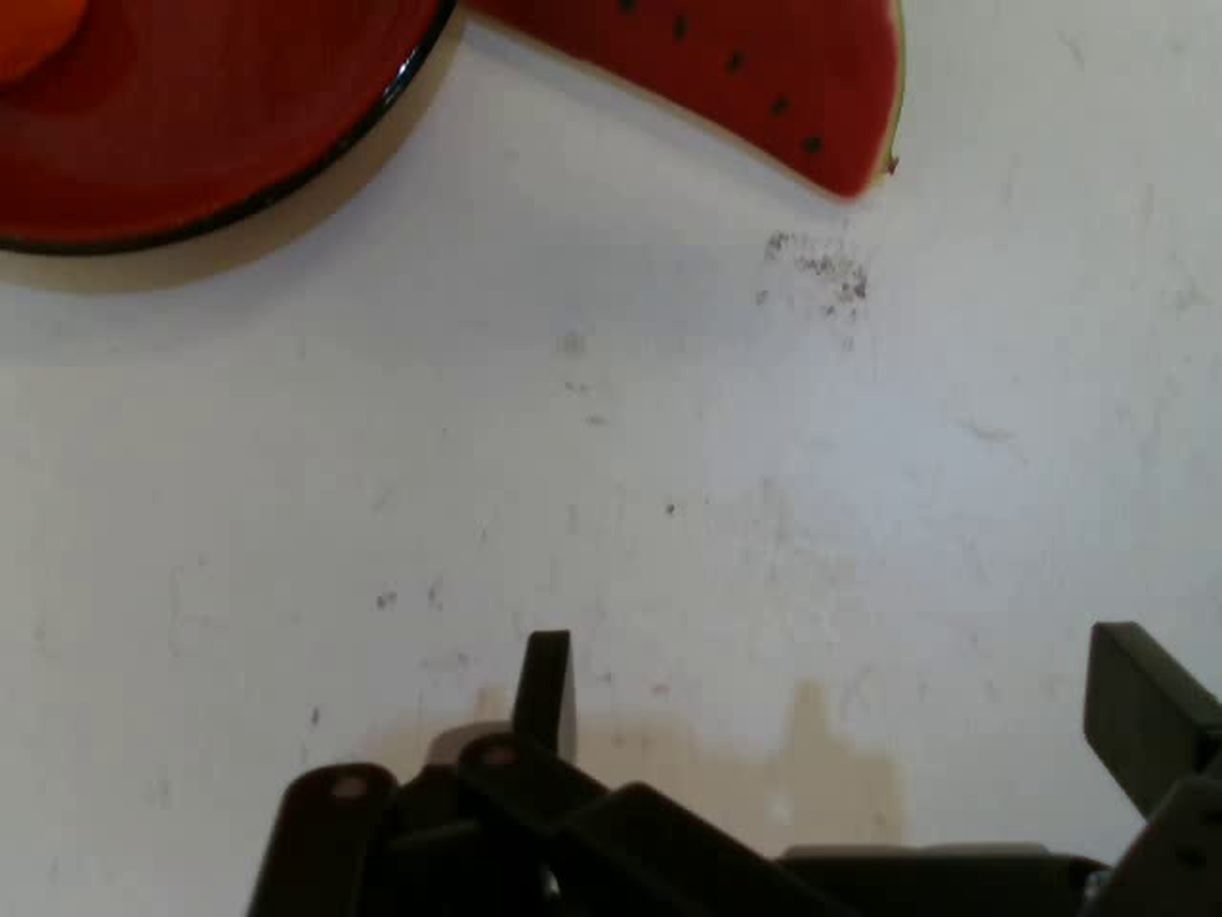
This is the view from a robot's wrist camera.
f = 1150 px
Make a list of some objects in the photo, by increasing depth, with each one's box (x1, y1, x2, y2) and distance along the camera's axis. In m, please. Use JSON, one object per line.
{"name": "red watermelon slice", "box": [470, 0, 905, 197], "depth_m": 0.348}
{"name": "red plate", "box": [0, 0, 454, 254], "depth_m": 0.387}

